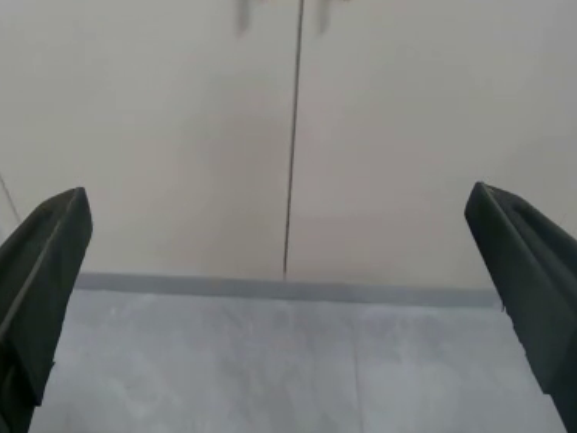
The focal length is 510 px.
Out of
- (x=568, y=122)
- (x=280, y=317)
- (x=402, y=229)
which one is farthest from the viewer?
(x=280, y=317)

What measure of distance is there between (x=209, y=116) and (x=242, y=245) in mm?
220

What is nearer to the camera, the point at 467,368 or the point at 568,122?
the point at 568,122

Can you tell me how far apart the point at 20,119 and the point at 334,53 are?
38.5cm

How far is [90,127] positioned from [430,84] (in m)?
0.41

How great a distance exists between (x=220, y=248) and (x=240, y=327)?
175 mm

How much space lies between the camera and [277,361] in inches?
31.96

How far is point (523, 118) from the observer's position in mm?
610

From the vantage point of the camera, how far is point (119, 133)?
610 millimetres

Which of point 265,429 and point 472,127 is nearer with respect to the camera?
point 472,127

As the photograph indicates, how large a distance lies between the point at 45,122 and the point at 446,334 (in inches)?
27.53

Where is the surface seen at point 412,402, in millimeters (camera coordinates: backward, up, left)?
(-775, -284, -186)

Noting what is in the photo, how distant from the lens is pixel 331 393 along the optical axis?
777 mm

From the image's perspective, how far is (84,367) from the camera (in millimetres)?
777

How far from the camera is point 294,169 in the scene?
25.81 inches

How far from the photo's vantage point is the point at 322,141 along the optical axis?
62.7 centimetres

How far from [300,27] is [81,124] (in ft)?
0.95

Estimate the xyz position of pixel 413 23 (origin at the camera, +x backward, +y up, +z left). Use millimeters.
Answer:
(-532, 198, -127)

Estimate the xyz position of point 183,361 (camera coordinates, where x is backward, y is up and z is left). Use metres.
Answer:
(-0.800, -0.235, 0.173)

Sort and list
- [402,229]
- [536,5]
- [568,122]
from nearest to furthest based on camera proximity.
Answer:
[536,5], [568,122], [402,229]

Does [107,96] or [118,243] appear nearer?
[107,96]

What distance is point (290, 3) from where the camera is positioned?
51.4cm

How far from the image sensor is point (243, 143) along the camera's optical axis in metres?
0.63
